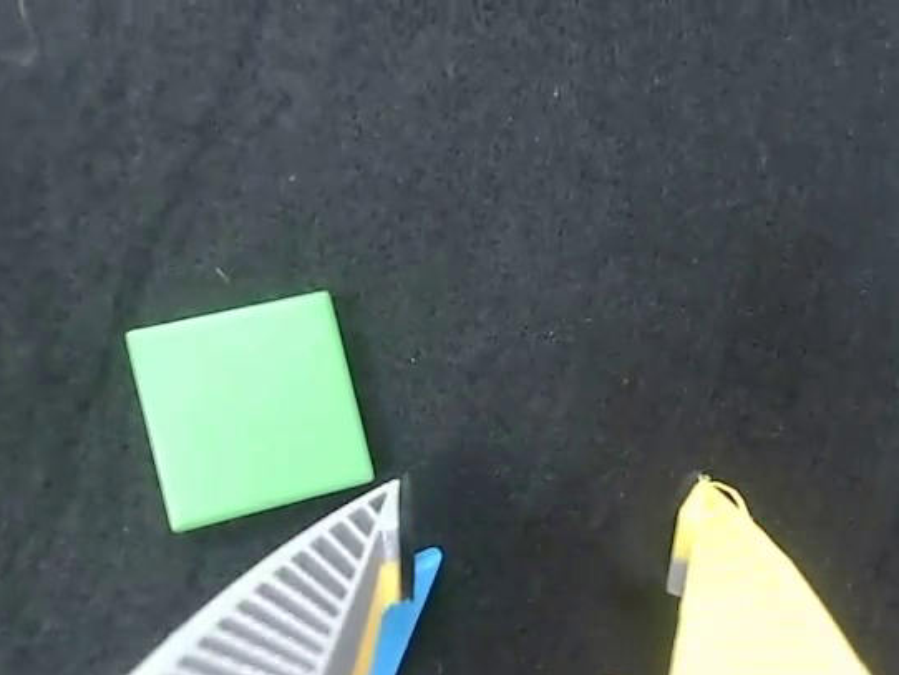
Is the green square @ column 249, row 405's width bigger than 5 cm?

no

